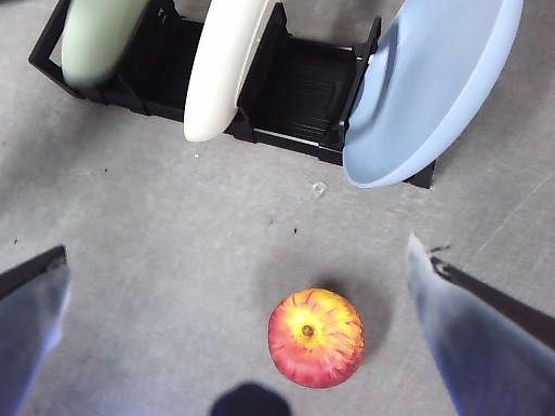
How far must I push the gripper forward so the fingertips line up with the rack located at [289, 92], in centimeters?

36.3

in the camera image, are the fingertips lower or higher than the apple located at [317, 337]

Higher

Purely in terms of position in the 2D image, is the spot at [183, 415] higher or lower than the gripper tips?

Lower

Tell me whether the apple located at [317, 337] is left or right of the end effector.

right

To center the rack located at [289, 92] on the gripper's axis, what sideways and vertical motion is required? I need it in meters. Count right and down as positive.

[+0.047, +0.034]

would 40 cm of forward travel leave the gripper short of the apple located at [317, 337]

No

